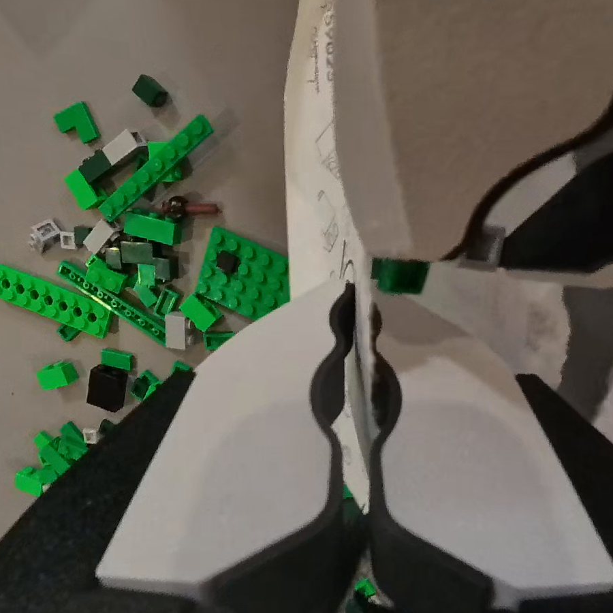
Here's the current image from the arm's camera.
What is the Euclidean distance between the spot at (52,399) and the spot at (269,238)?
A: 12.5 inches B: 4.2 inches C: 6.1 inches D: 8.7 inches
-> C
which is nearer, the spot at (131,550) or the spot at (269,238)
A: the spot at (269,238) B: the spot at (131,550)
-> B
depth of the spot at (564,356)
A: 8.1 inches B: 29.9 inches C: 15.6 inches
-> A
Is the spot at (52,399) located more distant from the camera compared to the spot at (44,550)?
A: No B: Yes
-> B
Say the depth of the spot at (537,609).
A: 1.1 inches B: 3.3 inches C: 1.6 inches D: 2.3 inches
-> D
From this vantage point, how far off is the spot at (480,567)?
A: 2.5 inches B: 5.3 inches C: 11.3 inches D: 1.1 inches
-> A
